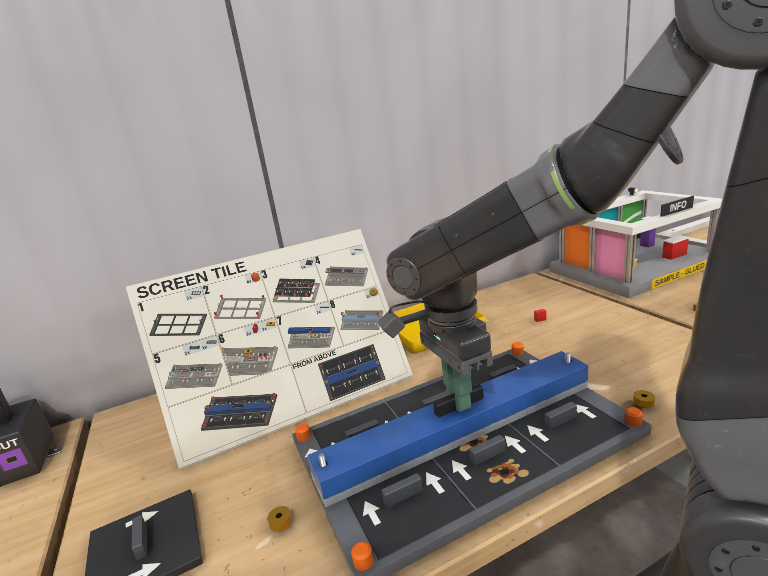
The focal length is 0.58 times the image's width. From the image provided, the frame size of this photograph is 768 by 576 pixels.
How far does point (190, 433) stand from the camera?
2.358ft

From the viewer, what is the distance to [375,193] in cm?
102.3

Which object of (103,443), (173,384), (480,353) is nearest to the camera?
(480,353)

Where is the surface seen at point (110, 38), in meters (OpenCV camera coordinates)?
(-0.450, -0.410, 0.750)

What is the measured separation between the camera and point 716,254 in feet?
1.060

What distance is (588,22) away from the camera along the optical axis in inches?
44.72

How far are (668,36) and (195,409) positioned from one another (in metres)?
0.743

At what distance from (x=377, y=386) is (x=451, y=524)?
1.089 ft

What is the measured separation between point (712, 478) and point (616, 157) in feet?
0.901

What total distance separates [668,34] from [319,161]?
0.733 metres

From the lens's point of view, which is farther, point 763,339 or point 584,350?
point 584,350

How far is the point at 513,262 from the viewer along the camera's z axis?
4.102 ft

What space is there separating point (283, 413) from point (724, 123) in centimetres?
161.8

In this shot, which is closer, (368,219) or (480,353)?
(480,353)

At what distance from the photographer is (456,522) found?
53.2cm

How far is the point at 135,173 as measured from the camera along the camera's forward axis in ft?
2.690

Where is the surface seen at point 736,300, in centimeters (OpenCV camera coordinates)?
(25.1, 0.9, 32.5)

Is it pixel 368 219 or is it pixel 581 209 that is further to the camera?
pixel 368 219

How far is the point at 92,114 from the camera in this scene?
770 millimetres

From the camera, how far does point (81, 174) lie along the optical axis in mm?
785

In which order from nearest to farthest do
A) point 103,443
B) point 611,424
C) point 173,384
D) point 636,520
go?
1. point 611,424
2. point 173,384
3. point 103,443
4. point 636,520

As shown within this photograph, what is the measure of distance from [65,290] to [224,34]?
54.2 centimetres

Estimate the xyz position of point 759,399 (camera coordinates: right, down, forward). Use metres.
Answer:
(0.275, 0.082, 0.333)
